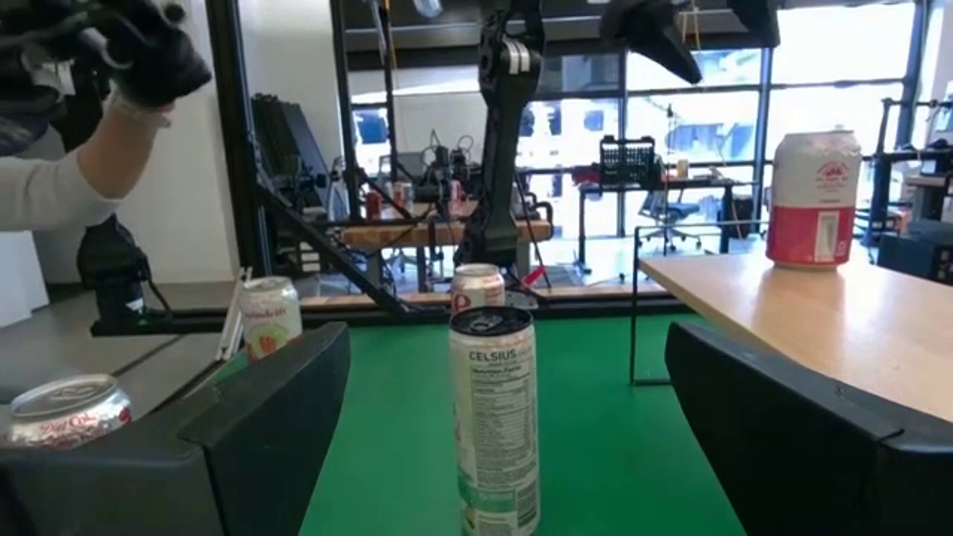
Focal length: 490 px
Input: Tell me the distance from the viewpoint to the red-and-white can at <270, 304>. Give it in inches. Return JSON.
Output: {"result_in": 19.8}
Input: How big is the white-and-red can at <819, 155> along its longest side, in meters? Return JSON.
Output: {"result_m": 0.116}
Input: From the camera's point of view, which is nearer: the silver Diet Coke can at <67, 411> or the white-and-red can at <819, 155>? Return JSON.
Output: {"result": "silver Diet Coke can"}
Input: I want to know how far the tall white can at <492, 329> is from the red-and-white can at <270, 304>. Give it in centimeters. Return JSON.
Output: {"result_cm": 31.7}
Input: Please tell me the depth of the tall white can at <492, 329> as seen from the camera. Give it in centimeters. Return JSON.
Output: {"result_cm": 27.5}
